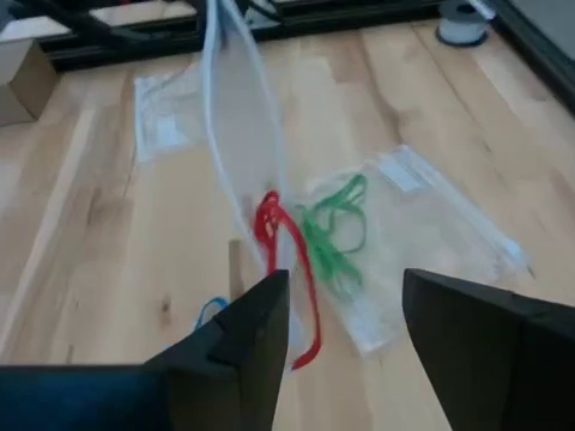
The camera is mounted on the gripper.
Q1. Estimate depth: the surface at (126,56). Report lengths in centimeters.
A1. 54.1 centimeters.

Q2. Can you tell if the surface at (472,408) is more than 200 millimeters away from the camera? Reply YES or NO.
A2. NO.

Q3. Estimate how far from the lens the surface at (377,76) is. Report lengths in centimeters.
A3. 46.4 centimeters.

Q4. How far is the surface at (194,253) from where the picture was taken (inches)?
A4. 13.1 inches.

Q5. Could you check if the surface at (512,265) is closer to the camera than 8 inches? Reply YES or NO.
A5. NO.

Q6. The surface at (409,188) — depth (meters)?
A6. 0.349 meters.

